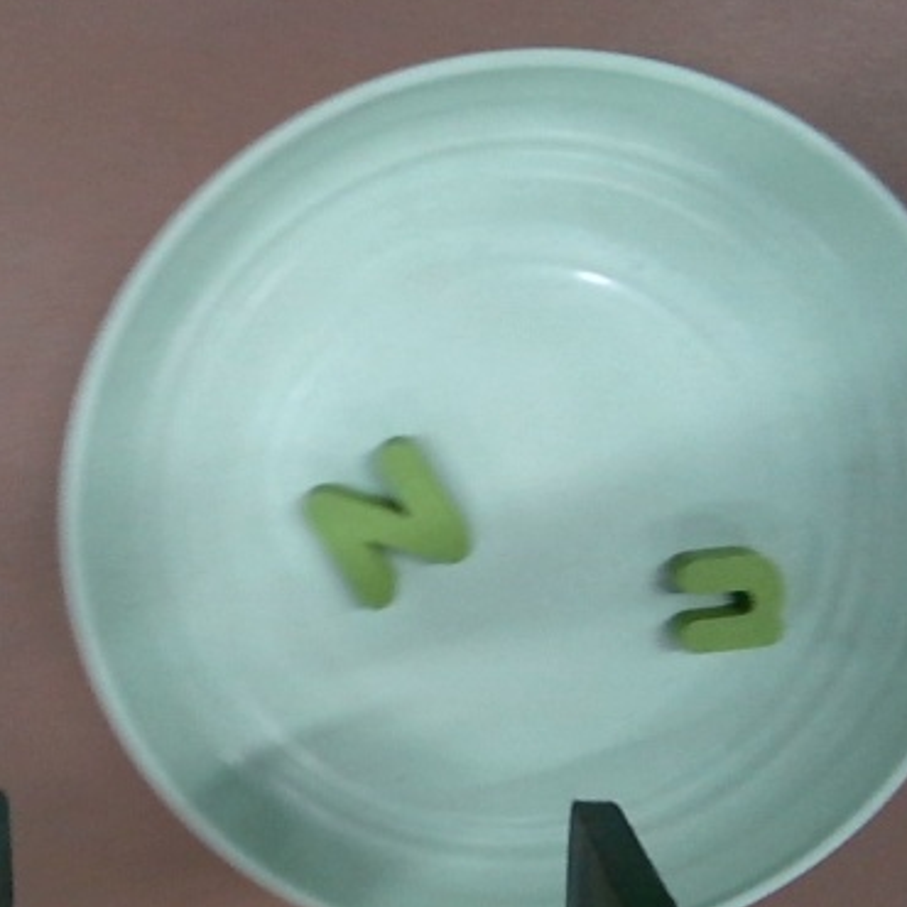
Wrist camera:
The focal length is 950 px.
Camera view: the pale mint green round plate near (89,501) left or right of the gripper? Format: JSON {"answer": "left"}
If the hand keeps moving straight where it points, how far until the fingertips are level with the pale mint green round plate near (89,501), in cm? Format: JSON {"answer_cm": 4.7}
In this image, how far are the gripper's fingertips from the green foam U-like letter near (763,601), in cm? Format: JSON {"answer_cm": 12.2}
